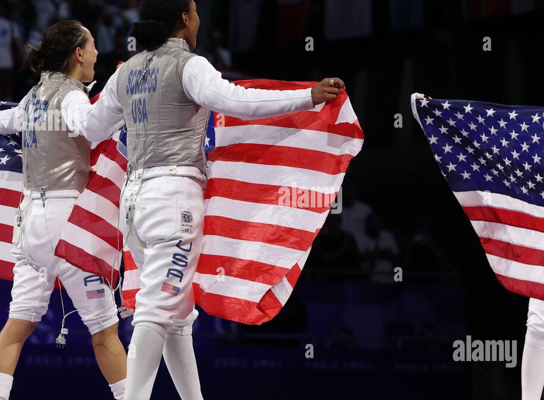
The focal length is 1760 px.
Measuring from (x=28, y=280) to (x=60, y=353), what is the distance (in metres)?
5.77

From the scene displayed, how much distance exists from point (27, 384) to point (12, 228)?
4.53 meters

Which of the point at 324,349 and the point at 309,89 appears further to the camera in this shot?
the point at 324,349

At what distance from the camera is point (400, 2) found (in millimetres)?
18570

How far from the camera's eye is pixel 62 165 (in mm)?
8237

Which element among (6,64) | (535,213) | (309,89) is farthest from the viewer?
(6,64)

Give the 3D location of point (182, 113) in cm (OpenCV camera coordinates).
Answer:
(-38, -36, 735)

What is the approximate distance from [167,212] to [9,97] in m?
9.52

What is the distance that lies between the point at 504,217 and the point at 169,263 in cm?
232

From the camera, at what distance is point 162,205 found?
23.6ft

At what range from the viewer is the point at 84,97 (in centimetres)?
815

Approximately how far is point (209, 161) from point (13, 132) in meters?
1.25

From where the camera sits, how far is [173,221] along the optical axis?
7158mm

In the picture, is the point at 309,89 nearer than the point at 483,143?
Yes

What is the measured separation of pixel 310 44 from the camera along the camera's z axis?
718 inches

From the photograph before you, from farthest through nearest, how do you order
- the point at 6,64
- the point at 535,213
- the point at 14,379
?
the point at 6,64 → the point at 14,379 → the point at 535,213

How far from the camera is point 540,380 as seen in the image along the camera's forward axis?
824 cm

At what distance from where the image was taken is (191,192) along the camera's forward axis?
734 centimetres

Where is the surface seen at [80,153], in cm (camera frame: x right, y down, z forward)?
(-91, -22, 838)

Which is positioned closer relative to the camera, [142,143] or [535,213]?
[142,143]

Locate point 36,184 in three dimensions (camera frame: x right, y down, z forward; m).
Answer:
(-1.10, -0.07, 8.27)

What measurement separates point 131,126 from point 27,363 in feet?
21.3

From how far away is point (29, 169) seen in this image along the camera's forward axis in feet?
27.3
